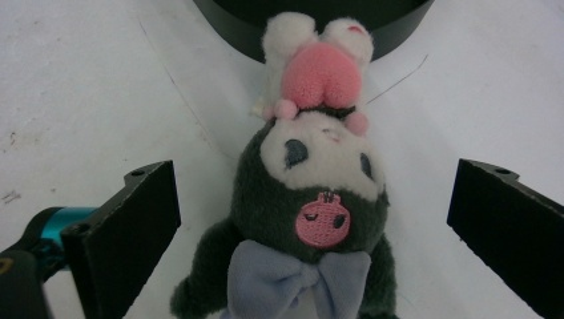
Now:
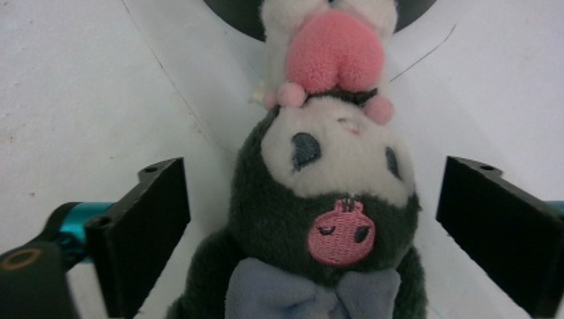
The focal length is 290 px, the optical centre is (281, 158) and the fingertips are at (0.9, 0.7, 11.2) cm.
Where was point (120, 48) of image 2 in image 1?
[137, 64]
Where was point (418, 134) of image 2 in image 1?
[395, 146]
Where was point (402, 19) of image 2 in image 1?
[377, 51]
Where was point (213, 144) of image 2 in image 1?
[216, 150]
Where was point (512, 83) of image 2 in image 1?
[475, 105]
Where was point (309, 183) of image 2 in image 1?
[298, 178]
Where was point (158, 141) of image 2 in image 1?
[168, 146]
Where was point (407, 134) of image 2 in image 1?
[385, 145]
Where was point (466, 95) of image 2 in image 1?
[436, 113]
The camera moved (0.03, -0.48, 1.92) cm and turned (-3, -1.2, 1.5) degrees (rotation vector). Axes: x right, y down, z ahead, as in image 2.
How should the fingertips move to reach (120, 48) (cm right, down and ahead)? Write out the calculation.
Match in image 1: (137, 64)
Lens distortion: small
Corrected for the turn = (137, 64) rotated by (3, 1.2, -1.5) degrees = (139, 52)
Parallax in x = 139 - 120 = 19 px
Pixels from centre = 139 - 281 = -142 px
Depth = (focal length * move right - pixels from centre * move ahead) / parallax = (290 * 0.03 - (-142) * 1.92) / 19 = (8.7 - (-272.64)) / 19 = 281.34 / 19 = 14.8 cm
Right of the camera = (x - centre x) * depth / focal length = (120 - 281) * 14.8 / 290 = -8.2 cm
Down from the camera = (y - centre y) * depth / focal length = (48 - 158) * 14.8 / 290 = -5.6 cm
Offset = (right, down, depth) - fingertips = (-8.2, -5.6, 14.8) - (0.9, 0.7, 11.2) = (-9.1, -6.3, 3.6) cm
Between the fingers? no
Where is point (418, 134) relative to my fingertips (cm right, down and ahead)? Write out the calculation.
Match in image 1: (395, 146)
Lens distortion: small
Corrected for the turn = (395, 146) rotated by (3, 1.2, -1.5) degrees = (402, 127)
Parallax in x = 402 - 418 = -16 px
Pixels from centre = 402 - 281 = 121 px
Depth = (focal length * move right - pixels from centre * move ahead) / parallax = (290 * 0.03 - 121 * 1.92) / (-16) = (8.7 - 232.32) / (-16) = -223.62 / (-16) = 14.0 cm
Right of the camera = (x - centre x) * depth / focal length = (418 - 281) * 14.0 / 290 = 6.6 cm
Down from the camera = (y - centre y) * depth / focal length = (134 - 158) * 14.0 / 290 = -1.2 cm
Offset = (right, down, depth) - fingertips = (6.6, -1.2, 14.0) - (0.9, 0.7, 11.2) = (5.7, -1.9, 2.8) cm
Between the fingers? no
